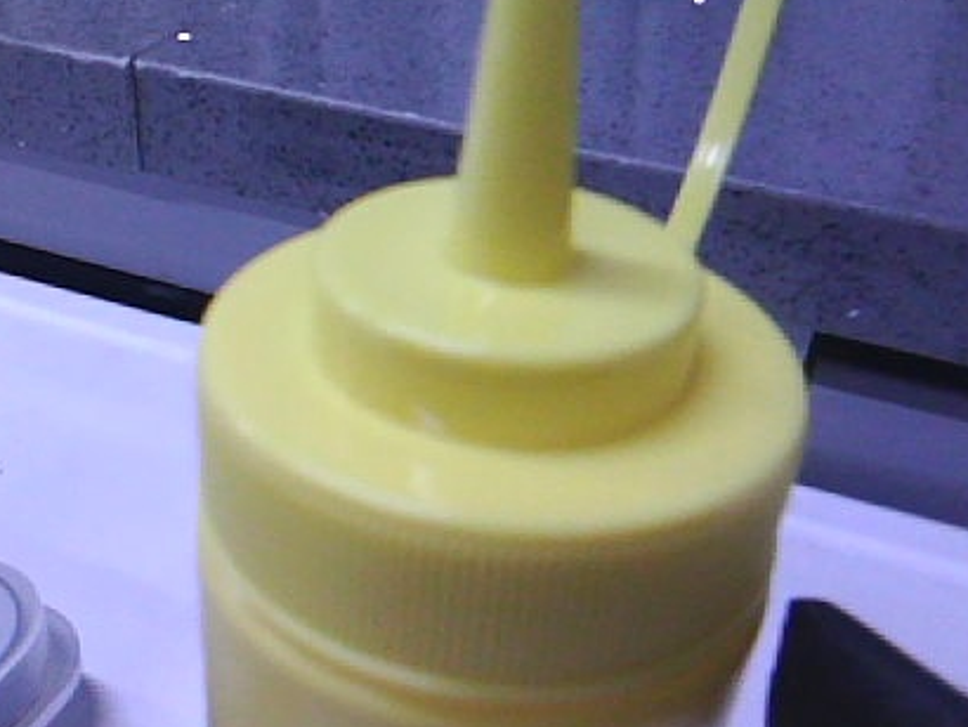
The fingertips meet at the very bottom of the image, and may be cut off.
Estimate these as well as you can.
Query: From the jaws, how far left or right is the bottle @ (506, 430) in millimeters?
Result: 8 to the right
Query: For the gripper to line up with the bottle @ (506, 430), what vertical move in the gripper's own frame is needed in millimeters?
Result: 33 up
